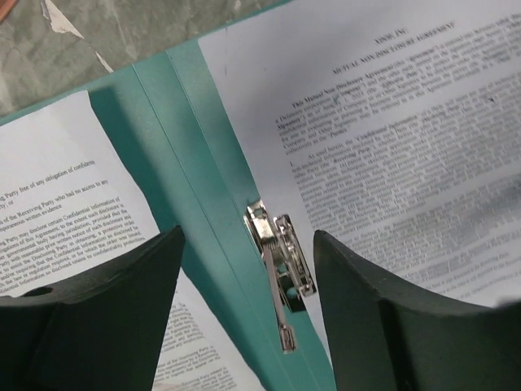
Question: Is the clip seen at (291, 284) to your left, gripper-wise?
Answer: nope

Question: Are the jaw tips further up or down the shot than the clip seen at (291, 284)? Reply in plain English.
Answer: The jaw tips are further up in the shot.

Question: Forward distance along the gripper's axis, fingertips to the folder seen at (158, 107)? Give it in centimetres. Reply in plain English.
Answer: The forward offset of the folder seen at (158, 107) from the gripper's fingertips along the gripper's pointing direction is 7.7 cm.

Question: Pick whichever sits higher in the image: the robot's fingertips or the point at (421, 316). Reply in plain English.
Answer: In the image, the robot's fingertips appear higher than the point at (421, 316).

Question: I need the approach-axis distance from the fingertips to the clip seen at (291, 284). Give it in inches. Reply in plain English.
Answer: Depth-wise, along the approach, the clip seen at (291, 284) lies in front of the fingers by 0.8 in.

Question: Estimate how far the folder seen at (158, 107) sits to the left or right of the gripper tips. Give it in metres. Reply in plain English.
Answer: For the fingers to line up with the folder seen at (158, 107), the hand should shift 0.054 m left.

